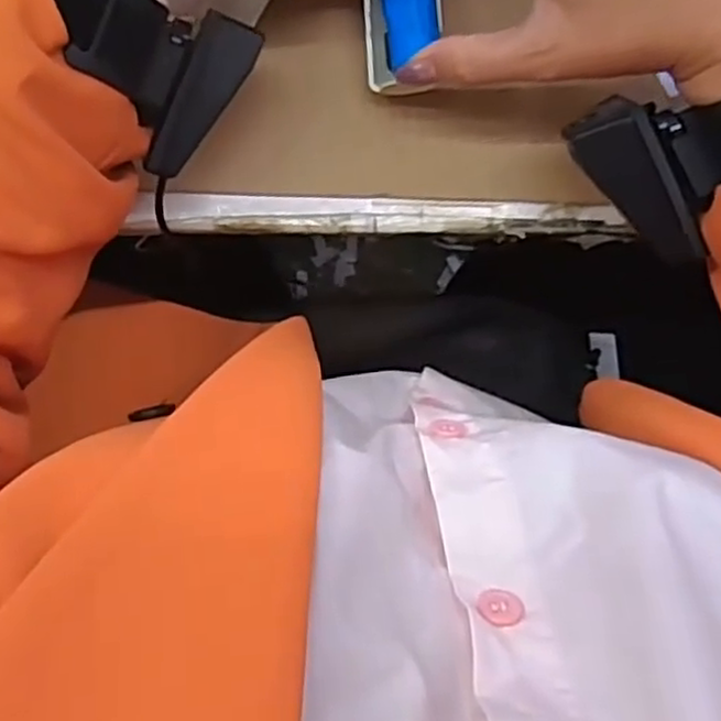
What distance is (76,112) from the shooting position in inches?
10.08

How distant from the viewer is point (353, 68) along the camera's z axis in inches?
14.08

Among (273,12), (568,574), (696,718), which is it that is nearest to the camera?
(696,718)

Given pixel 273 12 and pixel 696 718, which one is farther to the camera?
pixel 273 12

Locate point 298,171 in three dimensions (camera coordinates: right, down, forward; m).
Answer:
(-0.031, -0.090, 0.359)

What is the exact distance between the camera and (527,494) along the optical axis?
9.91 inches

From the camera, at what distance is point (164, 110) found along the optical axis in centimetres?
29.7

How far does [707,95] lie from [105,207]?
0.23m

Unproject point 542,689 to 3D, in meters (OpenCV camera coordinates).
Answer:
(0.041, 0.078, 0.209)

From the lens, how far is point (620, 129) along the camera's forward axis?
0.31 m

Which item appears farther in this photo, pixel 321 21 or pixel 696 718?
pixel 321 21

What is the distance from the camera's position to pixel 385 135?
1.188 feet

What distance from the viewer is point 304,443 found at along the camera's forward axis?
246mm

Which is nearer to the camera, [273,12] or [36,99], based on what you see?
[36,99]

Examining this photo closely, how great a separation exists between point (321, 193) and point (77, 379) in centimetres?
24.8

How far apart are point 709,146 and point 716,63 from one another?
0.03 m

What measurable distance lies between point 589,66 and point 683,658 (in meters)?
0.20

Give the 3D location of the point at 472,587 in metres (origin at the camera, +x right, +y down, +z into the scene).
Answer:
(0.029, 0.062, 0.236)

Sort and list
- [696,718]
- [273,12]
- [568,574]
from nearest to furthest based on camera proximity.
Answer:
[696,718] < [568,574] < [273,12]

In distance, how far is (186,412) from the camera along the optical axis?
10.10 inches

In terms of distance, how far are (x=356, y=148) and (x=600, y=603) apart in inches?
8.80

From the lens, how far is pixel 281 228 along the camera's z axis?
0.36 m

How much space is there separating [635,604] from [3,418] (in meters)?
0.21
